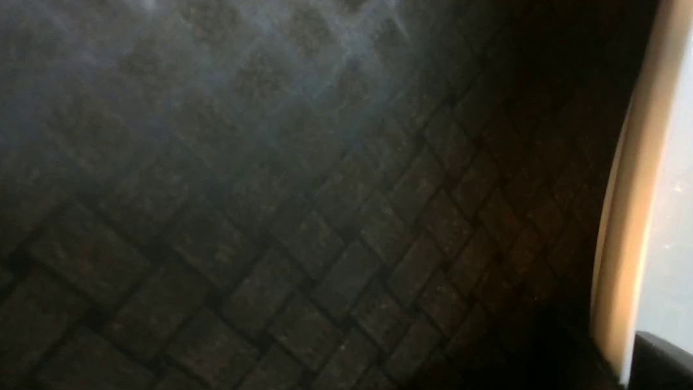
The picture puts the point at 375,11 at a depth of 8.2 cm.
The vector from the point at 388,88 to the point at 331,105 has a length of 1.0 cm.
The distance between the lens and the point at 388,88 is 8.6 cm.
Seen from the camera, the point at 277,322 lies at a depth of 8.0 cm.
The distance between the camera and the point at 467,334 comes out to 10.3 cm.
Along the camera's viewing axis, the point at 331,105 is 8.1 cm out.
